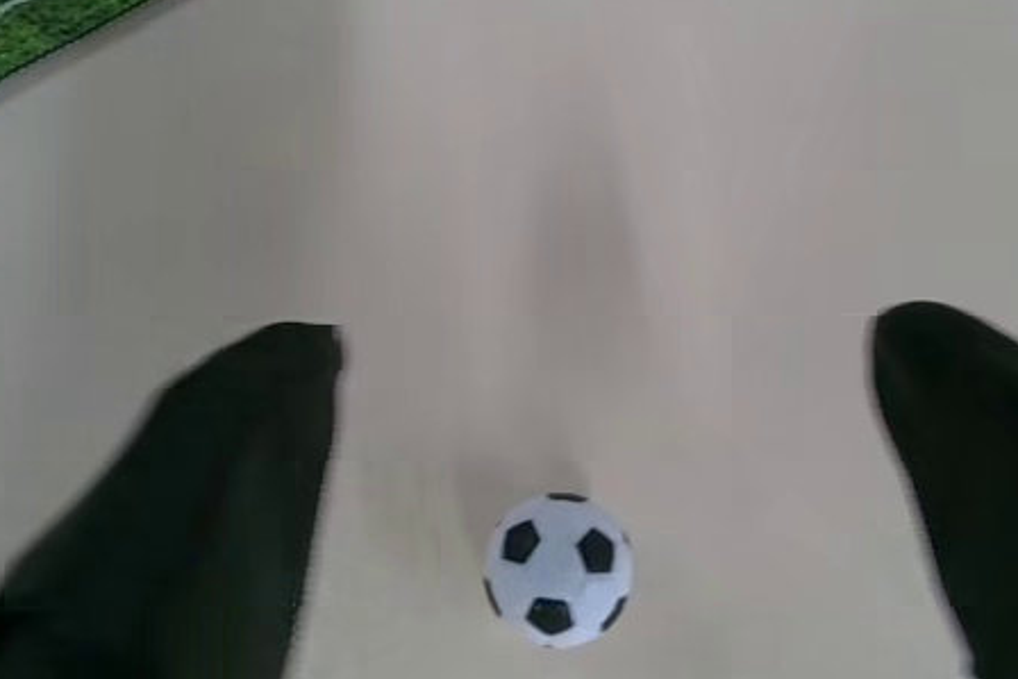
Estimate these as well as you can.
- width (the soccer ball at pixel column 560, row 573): 23 mm
